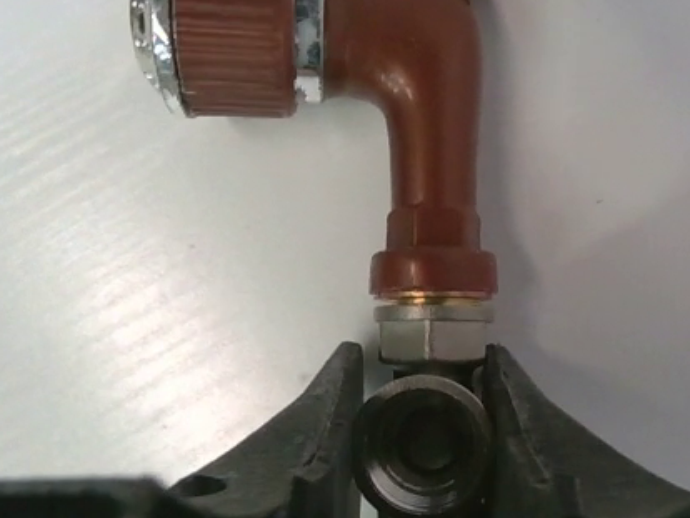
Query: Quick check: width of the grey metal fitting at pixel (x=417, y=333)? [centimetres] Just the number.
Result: 1.1
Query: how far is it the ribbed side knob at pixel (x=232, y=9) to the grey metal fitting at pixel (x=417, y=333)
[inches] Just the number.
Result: 2.9
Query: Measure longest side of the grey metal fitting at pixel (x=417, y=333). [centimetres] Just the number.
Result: 2.2
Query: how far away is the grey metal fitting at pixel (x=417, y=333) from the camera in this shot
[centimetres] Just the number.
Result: 13.3
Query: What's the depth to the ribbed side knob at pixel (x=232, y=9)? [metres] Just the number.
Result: 0.127
